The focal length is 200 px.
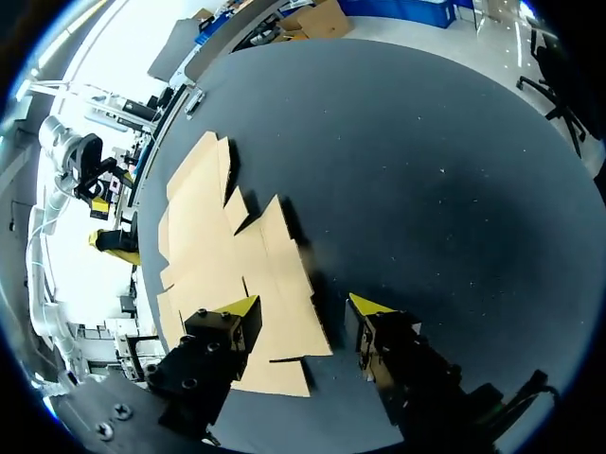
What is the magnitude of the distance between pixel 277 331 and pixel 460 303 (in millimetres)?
150

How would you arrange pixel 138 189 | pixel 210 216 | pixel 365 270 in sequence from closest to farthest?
pixel 365 270
pixel 210 216
pixel 138 189

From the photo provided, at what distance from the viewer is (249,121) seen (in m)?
0.245

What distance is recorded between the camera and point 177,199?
1.088ft

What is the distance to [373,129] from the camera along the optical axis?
14.7 centimetres

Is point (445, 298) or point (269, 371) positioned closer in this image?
point (445, 298)

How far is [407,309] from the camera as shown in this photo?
0.113m

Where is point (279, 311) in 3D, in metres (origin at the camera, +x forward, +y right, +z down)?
(0.165, -0.023, 0.074)

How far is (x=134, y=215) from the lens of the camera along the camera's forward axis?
1.984 m

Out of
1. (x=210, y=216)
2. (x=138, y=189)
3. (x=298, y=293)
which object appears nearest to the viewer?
(x=298, y=293)

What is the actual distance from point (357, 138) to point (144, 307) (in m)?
4.100

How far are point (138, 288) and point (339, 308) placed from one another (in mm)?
4536

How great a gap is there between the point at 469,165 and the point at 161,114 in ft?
5.001

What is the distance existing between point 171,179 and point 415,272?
0.472 meters

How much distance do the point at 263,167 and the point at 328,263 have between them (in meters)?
0.126

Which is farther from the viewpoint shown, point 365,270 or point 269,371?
point 269,371

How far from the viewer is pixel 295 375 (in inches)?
5.63

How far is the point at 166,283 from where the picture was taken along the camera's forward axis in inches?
12.35

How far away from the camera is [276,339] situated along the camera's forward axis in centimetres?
16.2

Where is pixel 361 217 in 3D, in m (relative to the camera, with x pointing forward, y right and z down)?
(0.143, 0.041, -0.008)

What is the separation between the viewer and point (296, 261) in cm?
16.3

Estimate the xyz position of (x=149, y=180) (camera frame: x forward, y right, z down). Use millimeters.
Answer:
(561, -582, -176)

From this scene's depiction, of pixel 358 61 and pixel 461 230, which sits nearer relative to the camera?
pixel 461 230
